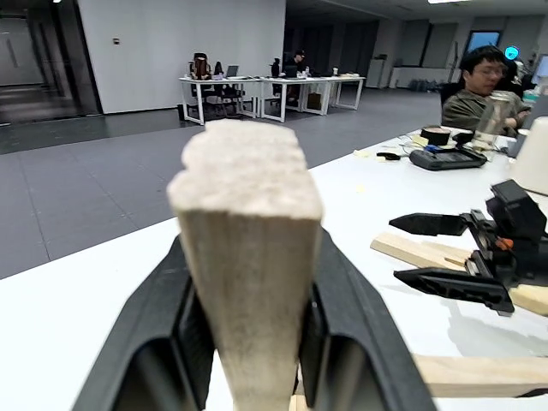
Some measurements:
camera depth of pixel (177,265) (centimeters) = 7
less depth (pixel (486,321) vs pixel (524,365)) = pixel (524,365)
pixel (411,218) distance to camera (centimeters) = 34
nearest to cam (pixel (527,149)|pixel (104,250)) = pixel (104,250)
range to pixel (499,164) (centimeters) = 89
